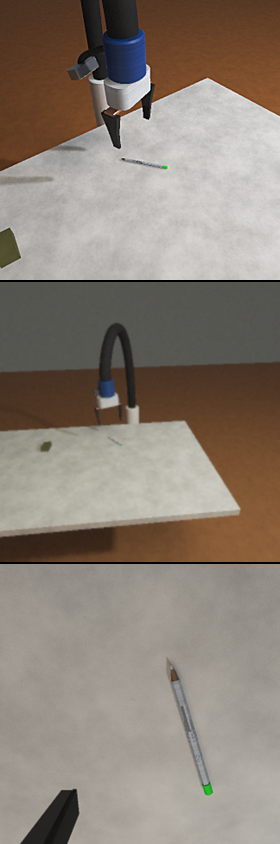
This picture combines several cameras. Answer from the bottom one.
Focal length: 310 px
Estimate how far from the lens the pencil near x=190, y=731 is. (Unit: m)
0.245 m

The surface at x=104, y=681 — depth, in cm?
24.1 cm

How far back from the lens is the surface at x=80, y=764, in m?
0.271 m

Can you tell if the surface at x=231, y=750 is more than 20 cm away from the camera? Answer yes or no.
Yes

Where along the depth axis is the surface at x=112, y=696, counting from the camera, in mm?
245 mm

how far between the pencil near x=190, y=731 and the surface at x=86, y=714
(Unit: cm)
8.5 cm

